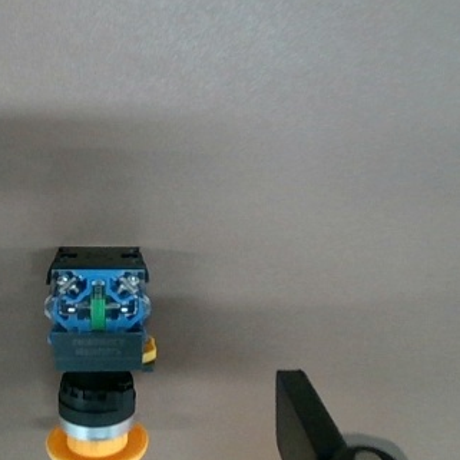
**Question:** Sorting the image centre and the yellow button near x=99, y=366 by x descending, which comes first, the centre or the object?
**Answer:** the centre

**Question:** If you had to point to where the yellow button near x=99, y=366 isn't, would you point left or right of centre?
**Answer:** right

